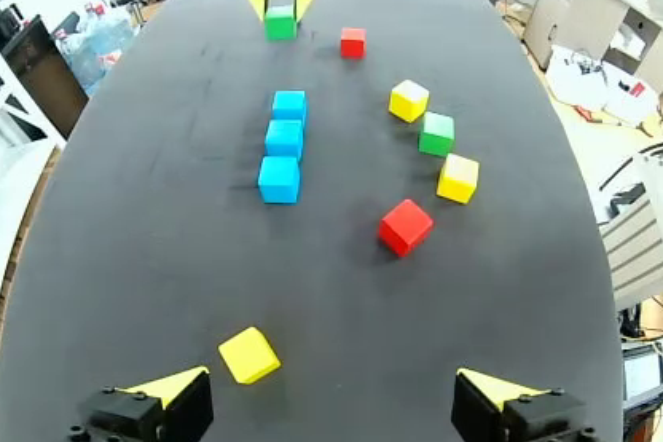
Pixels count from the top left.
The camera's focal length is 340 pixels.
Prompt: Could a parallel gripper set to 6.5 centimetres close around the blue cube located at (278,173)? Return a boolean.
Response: True

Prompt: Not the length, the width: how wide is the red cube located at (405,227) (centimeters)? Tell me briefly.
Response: Around 3.9 centimetres, I'd say.

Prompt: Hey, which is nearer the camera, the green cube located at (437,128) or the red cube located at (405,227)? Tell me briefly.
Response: the red cube

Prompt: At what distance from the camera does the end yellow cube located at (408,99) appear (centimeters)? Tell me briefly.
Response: Close to 31.4 centimetres.

